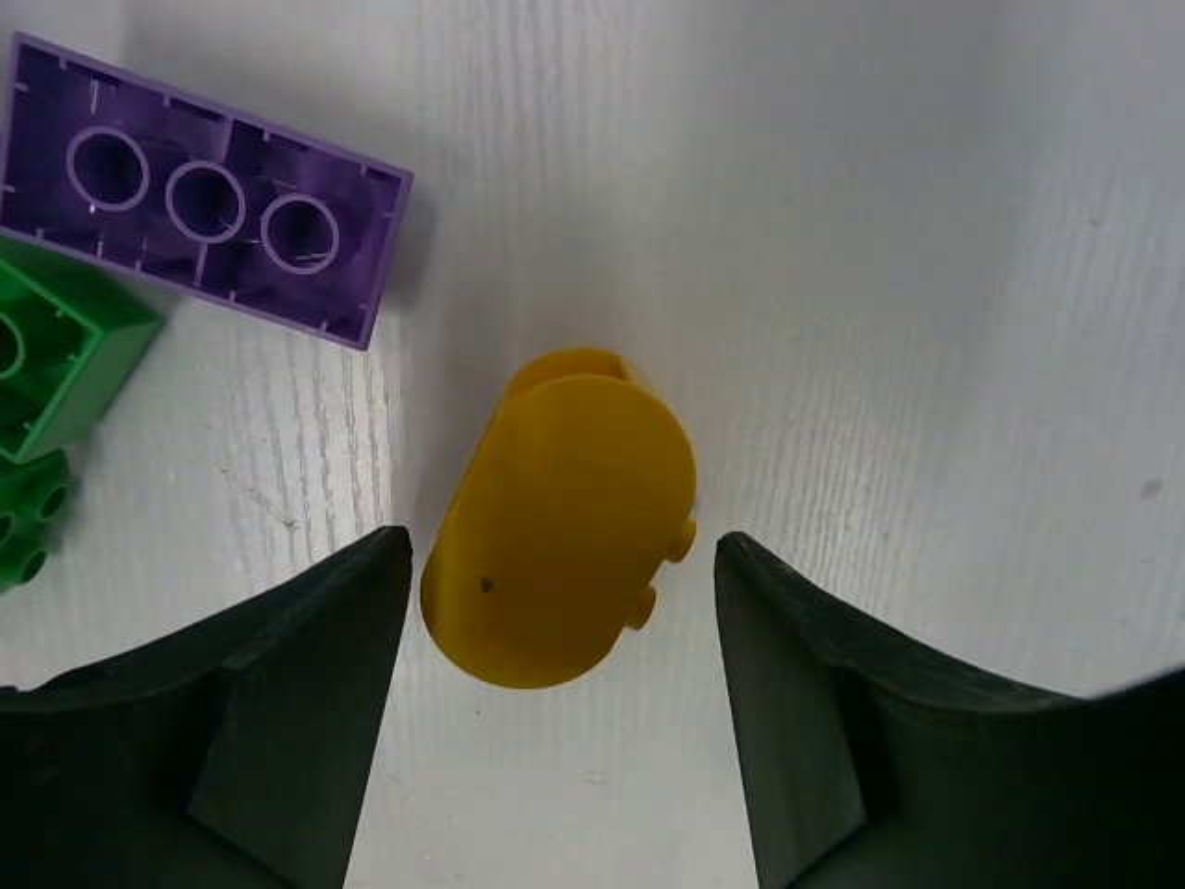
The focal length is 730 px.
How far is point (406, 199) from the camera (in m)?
0.118
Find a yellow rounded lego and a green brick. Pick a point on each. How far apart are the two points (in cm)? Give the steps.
Yellow rounded lego: at (558, 526), depth ~ 12.8 cm
Green brick: at (49, 362), depth ~ 13.0 cm
Difference across the image ~ 9.7 cm
Depth difference = 13.0 - 12.8 = 0.2 cm
Total distance = sqrt(difference across the image**2 + depth difference**2) = sqrt(9.7**2 + 0.2**2) = 9.7 cm
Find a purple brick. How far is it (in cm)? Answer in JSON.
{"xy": [206, 195], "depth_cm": 12.3}
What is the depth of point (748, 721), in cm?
11.4
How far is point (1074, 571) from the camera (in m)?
0.171
